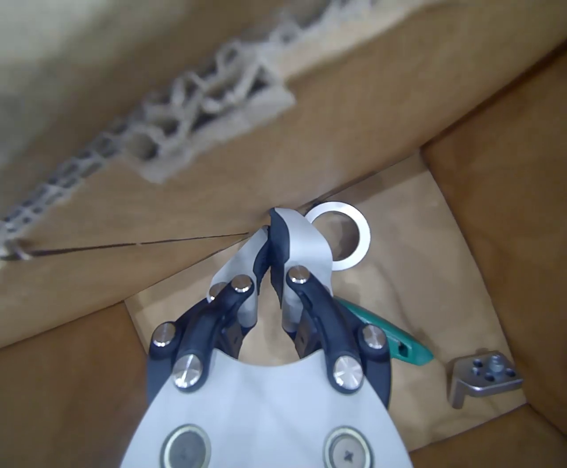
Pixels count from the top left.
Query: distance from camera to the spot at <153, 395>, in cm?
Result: 6 cm
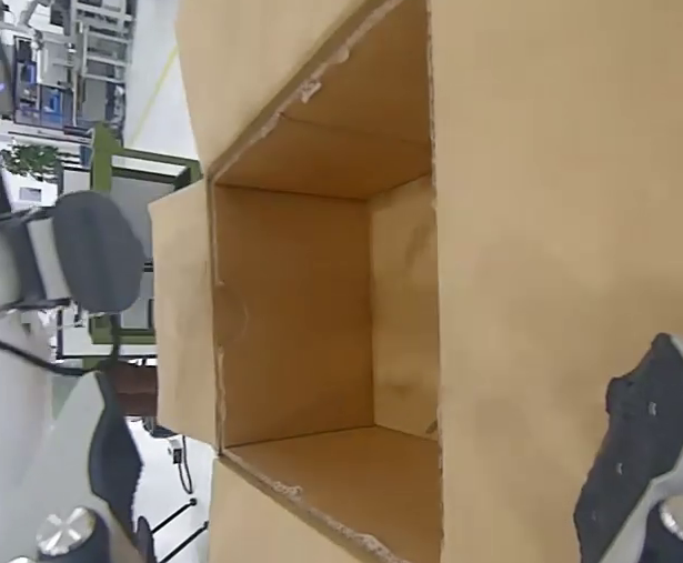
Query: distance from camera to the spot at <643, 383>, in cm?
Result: 9 cm
